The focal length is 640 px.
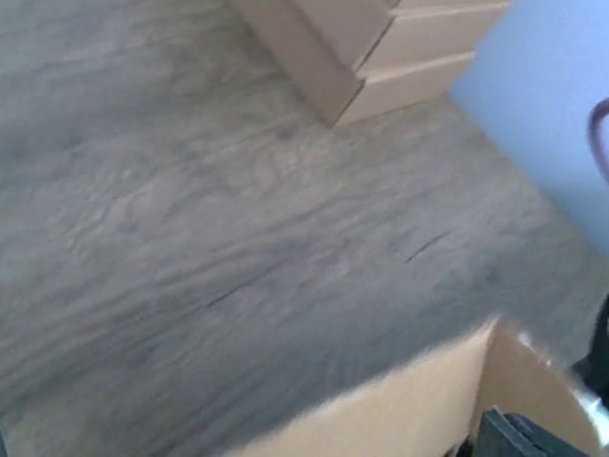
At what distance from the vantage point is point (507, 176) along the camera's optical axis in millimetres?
693

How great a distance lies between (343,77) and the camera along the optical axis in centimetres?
57.1

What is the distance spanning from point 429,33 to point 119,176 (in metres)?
0.303

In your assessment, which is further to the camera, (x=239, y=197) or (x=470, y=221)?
(x=470, y=221)

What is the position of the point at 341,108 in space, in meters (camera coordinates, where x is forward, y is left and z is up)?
(0.584, -0.033, 0.109)

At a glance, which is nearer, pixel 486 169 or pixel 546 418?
pixel 546 418

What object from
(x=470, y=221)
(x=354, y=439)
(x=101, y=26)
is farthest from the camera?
(x=470, y=221)

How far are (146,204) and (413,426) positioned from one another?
0.309 metres

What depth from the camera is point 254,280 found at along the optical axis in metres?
0.463

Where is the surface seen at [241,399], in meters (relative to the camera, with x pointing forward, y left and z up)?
(0.406, 0.041, -0.109)

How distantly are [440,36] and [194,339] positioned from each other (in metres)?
0.364

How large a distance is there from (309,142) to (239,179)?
0.307ft

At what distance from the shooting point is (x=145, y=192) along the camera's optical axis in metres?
0.461

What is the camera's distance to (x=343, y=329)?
18.75 inches

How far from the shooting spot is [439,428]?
8.28 inches

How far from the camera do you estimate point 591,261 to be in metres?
0.677

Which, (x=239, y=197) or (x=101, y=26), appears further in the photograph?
(x=101, y=26)

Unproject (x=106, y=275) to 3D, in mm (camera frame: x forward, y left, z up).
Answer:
(409, 130, -31)

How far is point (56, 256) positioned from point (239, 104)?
0.233m

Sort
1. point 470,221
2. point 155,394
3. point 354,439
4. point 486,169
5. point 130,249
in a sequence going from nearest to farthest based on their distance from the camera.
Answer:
point 354,439 < point 155,394 < point 130,249 < point 470,221 < point 486,169

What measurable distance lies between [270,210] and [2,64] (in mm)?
237

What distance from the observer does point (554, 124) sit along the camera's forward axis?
0.718m

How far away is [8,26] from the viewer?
1.604ft
